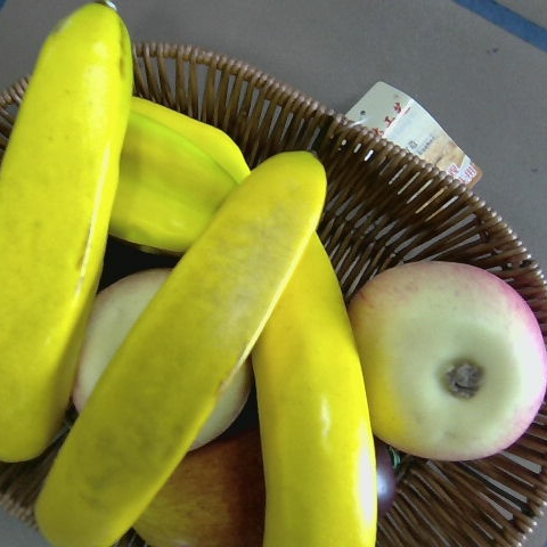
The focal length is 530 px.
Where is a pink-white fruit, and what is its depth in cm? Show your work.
Pixel: (451, 347)
Endpoints: (433, 261), (473, 458)
Apparent size = √((473 − 433)² + (458 − 261)²) = 201 px
Real size ≈ 7.7 cm
Distance from the camera = focal length × real size / apparent size = 530 × 7.7 / 201 = 20.3 cm
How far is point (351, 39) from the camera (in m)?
0.273
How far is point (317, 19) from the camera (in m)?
0.274
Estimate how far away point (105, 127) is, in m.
0.179
